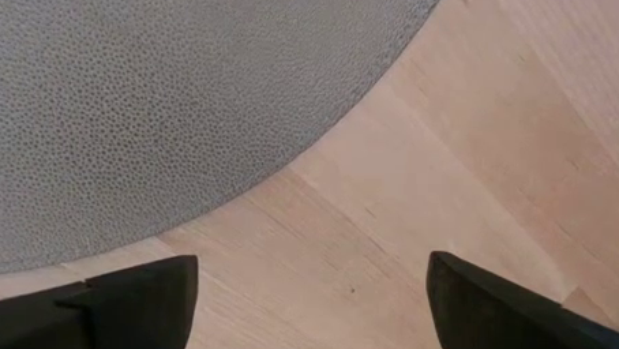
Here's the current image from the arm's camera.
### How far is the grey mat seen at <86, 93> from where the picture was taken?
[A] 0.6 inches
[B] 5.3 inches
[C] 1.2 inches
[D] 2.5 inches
[B] 5.3 inches

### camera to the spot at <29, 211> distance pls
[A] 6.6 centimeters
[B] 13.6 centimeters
[B] 13.6 centimeters

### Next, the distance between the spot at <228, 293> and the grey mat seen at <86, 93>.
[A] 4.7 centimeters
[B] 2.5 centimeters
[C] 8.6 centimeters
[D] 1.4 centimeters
[C] 8.6 centimeters

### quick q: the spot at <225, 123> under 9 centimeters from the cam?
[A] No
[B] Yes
[A] No

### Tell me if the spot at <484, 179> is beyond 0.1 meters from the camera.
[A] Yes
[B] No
[A] Yes

